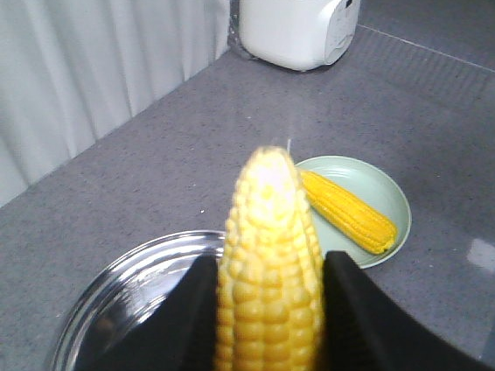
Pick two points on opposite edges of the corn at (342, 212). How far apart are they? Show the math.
Physical size ≈ 4.9 cm
Edges: (334, 225), (354, 195)
Size in the image = √((354 - 334)² + (225 - 195)²) = 36 px
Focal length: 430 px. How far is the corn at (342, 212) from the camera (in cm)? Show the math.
Distance from the camera = focal length · physical size / size in the image = 430 · 4.9 / 36 = 58.5 cm
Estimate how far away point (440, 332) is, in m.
0.519
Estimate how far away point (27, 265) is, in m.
0.558
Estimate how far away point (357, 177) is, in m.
0.659
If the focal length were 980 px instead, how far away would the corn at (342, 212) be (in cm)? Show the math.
Distance from the camera = focal length · physical size / size in the image = 980 · 4.9 / 36 = 133.4 cm
